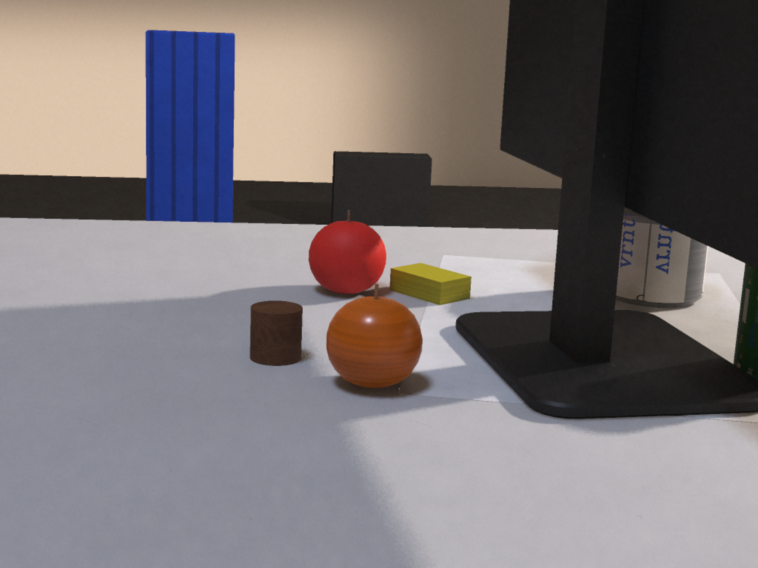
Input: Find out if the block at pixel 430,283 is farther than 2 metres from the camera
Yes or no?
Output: no
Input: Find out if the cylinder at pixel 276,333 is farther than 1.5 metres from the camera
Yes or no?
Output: no
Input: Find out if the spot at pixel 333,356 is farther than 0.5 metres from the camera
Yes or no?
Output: yes
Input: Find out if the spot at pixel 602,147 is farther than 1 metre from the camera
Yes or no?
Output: no
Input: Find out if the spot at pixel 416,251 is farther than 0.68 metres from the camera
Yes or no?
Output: yes
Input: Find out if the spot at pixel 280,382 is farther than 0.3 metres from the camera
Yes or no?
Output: yes
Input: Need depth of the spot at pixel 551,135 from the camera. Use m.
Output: roughly 0.955 metres
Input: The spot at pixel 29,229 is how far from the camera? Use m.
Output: roughly 1.237 metres
